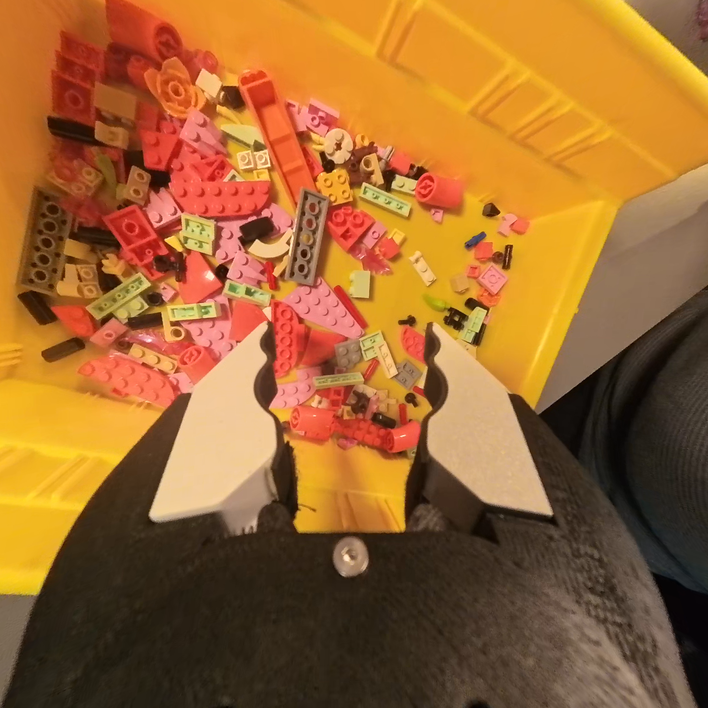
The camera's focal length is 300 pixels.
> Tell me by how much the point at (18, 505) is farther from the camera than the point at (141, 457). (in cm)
The point at (18, 505) is 2.7 cm farther back.
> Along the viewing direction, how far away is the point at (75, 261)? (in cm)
Somewhere near 15.0 cm.
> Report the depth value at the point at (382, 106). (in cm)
It's about 15.0 cm away.
